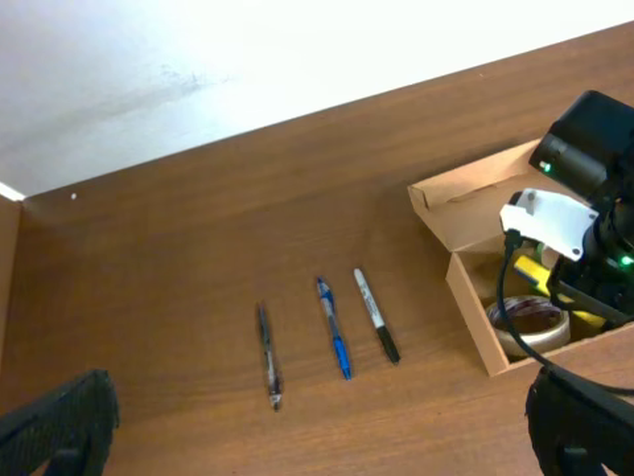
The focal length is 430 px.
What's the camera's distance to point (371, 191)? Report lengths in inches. 25.3
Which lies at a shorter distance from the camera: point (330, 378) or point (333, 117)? point (330, 378)
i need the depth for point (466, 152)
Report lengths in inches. 24.9
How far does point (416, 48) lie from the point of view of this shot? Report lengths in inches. 25.2
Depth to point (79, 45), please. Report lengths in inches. 21.5
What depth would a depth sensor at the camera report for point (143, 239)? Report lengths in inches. 27.5
